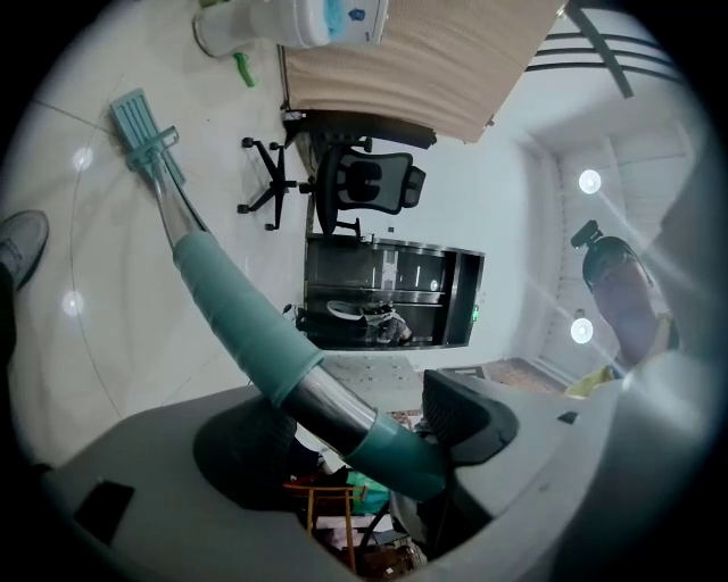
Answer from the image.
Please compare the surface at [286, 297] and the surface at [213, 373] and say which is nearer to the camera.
The surface at [213, 373] is in front.
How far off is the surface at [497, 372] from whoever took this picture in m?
The depth is 2.98 meters.
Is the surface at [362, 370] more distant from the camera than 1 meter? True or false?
True.
